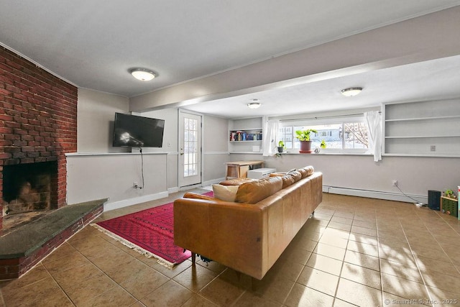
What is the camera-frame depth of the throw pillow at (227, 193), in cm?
181.6
